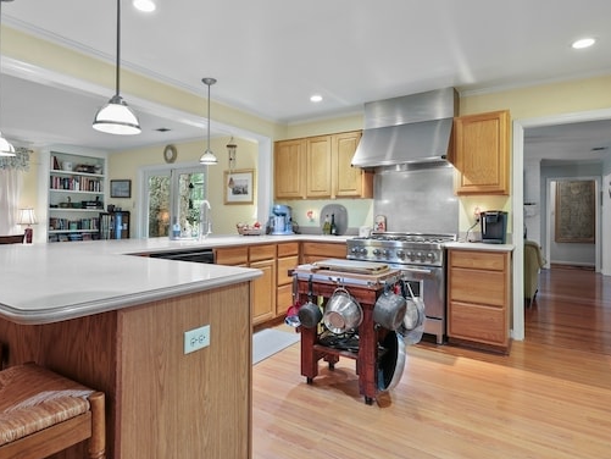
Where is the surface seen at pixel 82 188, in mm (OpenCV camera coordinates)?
(-4227, -775, 6755)

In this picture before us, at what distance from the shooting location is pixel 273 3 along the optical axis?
2247 millimetres

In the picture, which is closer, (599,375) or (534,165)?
(599,375)

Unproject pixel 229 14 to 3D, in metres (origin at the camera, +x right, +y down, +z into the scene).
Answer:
(-0.49, -1.39, 2.35)

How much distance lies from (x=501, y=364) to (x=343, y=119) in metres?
3.11

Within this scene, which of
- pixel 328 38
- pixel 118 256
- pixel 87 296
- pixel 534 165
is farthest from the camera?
pixel 534 165

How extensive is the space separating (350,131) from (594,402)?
10.8 feet

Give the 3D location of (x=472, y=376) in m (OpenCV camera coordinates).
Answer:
(1.18, 1.05, 2.79)

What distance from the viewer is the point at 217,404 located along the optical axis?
1.40 m

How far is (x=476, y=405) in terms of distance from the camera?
2.35 meters

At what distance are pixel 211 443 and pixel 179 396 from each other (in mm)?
271

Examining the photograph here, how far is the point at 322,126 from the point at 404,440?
3.75m

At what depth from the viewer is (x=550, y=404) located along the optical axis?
239 centimetres

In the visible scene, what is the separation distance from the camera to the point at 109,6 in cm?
222

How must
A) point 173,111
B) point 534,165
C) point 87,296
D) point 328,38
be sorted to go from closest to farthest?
point 87,296, point 328,38, point 173,111, point 534,165

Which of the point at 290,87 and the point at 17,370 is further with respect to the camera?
the point at 290,87

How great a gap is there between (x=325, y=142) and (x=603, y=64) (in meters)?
2.61

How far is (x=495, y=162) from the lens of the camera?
11.9 feet

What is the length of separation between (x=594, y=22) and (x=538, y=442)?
2621mm

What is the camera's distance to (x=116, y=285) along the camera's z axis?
1.19 meters

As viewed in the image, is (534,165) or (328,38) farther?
(534,165)

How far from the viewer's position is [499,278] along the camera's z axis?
322cm

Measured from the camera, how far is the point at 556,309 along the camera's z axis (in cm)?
481
